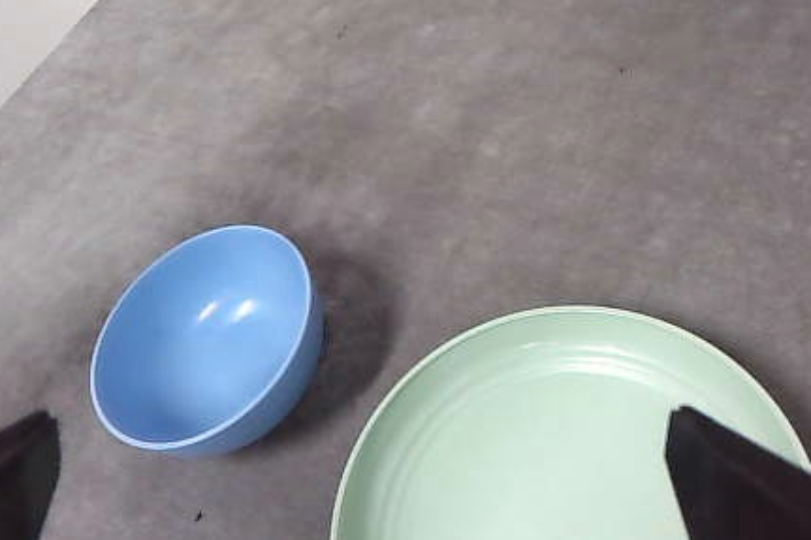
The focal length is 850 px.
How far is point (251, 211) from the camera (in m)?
0.576
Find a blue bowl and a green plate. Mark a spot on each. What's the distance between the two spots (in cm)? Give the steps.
Blue bowl: at (211, 339), depth ≈ 51.0 cm
Green plate: at (508, 537), depth ≈ 36.9 cm
Gap in the image plane ≈ 16.9 cm
Depth gap = 51.0 - 36.9 = 14.1 cm
Straight-line distance = √(gap in the image plane² + depth gap²) = √(16.9² + 14.1²) = 22.0 cm
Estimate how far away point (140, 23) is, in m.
0.798
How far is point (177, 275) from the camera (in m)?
0.507
